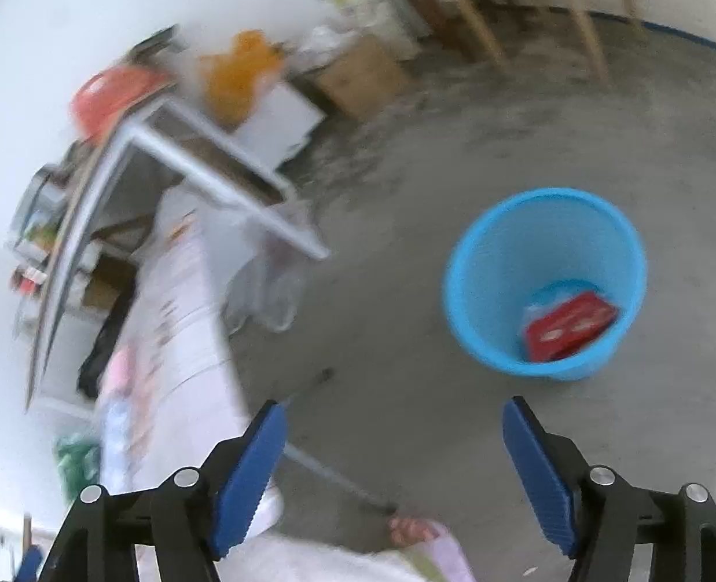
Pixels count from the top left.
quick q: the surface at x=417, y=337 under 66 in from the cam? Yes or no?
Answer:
Yes
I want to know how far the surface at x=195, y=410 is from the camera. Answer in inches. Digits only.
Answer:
10.3
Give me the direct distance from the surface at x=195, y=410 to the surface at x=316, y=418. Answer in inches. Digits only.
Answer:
24.0
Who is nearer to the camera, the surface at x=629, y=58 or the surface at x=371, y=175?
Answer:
surface at x=629, y=58
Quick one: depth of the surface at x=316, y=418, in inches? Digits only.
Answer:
32.8
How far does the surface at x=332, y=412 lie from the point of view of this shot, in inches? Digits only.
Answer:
31.7
